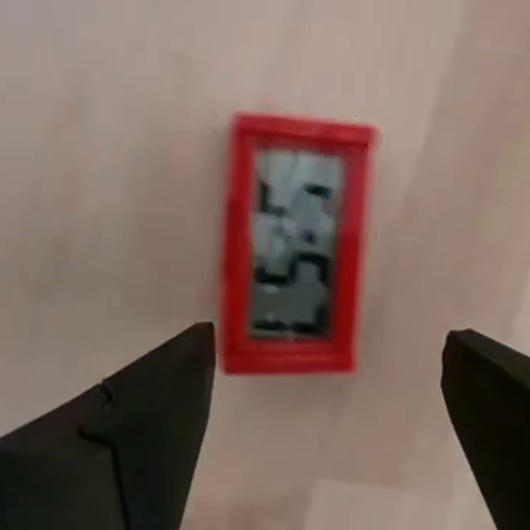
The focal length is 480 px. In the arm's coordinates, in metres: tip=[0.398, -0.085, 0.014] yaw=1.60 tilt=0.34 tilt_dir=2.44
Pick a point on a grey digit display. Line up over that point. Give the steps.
Grey digit display: at (296, 245)
Where the gripper would land: (312, 325)
Gap right in the picture ≈ -0.004 m
Gap up in the picture ≈ 0.021 m
Picture right, in the arm's axes = (cos(yaw), sin(yaw)) = (cos(1.60), sin(1.60)) = (-0.029, 1.000)
Picture up, in the arm's axes = (-sin(yaw), cos(yaw)) = (-1.000, -0.029)
Move = gap right × picture right + gap up × picture up = -0.004 × (-0.029, 1.000) + 0.021 × (-1.000, -0.029) = (-0.021, -0.005) m
New position = tip + move = (0.398, -0.085) + (-0.021, -0.005) = (0.377, -0.090) m
Distance to move = √((-0.021)² + (-0.005)²) = 0.022 m
Lined up to begin with (within 0.02 m)? 0.022 ≥ 0.02, so no
